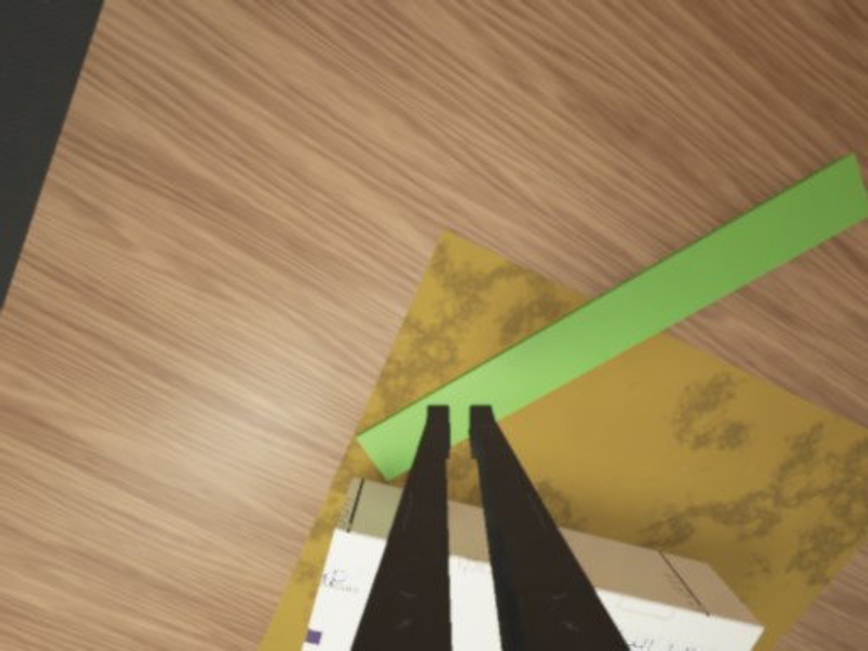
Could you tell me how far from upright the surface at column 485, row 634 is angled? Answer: 90°
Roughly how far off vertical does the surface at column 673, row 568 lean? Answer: 0°
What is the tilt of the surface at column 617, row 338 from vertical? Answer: 90°
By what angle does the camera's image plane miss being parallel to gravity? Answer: 77°
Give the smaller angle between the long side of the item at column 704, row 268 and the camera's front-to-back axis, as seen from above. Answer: 62°
